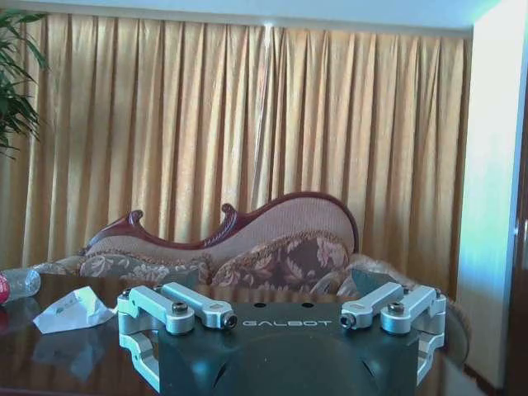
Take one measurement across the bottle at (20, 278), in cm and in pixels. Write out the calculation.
Actual size ≈ 5.6 cm
Opposite edges: (20, 268), (20, 297)
Size in the image = 297 - 268 = 29 px
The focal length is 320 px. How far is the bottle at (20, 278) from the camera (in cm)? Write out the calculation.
Distance = focal length · actual size / size in the image = 320 · 5.6 / 29 = 61.8 cm
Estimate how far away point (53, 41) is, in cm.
250.7
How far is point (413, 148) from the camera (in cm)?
251.9
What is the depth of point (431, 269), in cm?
252.9
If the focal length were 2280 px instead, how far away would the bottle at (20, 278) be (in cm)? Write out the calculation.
Distance = focal length · actual size / size in the image = 2280 · 5.6 / 29 = 440.3 cm
